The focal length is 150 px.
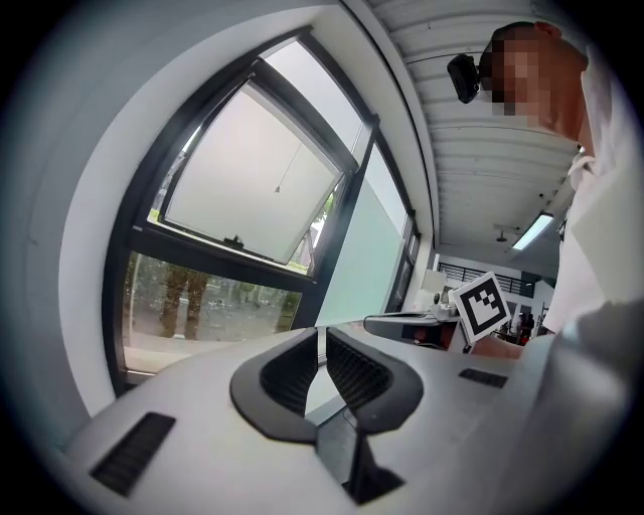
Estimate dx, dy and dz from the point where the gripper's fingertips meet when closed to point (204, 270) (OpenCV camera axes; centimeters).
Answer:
(-42.0, -0.3, 35.7)

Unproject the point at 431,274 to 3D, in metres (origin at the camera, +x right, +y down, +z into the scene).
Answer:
(2.178, 0.357, 2.589)

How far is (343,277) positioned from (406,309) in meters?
2.29

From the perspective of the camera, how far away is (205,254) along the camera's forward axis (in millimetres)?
456

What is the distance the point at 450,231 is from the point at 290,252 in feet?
11.60

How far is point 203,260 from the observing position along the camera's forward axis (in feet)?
1.49

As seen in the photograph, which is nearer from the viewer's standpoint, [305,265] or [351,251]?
[305,265]

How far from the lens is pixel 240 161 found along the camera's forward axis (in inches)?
25.29

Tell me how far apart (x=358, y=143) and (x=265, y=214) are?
91.7 cm

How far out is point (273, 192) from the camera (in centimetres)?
82.2

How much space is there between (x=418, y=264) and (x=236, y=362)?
136.45 inches

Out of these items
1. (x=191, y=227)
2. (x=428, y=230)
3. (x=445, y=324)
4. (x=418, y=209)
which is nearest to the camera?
(x=445, y=324)

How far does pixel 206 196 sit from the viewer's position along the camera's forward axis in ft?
2.05

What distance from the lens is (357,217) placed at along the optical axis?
1231 millimetres

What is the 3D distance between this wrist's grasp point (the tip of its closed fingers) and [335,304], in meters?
1.17

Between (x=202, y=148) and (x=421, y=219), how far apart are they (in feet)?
10.21

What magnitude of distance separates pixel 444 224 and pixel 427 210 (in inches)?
36.63

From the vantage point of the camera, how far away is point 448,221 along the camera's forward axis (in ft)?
8.05

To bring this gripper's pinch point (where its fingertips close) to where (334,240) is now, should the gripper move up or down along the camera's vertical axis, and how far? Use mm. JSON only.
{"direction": "up", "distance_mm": 143}

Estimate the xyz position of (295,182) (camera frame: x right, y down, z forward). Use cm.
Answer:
(-15.2, -45.1, 87.2)

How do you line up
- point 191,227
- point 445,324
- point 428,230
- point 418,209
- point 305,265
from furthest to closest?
point 428,230
point 418,209
point 305,265
point 191,227
point 445,324

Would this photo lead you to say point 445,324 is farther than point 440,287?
No

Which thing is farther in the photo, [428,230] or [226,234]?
[428,230]

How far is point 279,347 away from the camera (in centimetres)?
7.3

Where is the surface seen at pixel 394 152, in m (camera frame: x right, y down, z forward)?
(0.817, -1.135, 1.375)

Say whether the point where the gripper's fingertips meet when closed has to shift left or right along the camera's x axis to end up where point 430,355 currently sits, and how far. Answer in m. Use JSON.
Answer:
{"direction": "right", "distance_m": 0.044}

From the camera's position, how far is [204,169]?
56.1 centimetres
